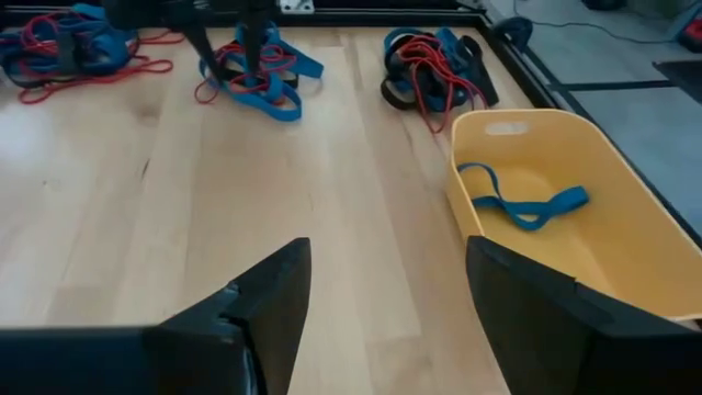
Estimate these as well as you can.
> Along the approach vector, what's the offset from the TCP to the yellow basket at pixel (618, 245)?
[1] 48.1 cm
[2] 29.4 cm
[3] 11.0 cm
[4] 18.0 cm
[4] 18.0 cm
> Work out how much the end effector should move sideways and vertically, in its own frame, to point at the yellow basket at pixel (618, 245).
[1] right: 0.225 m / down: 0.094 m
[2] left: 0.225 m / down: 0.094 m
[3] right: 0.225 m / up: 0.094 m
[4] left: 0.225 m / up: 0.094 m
[1] right: 0.225 m / down: 0.094 m
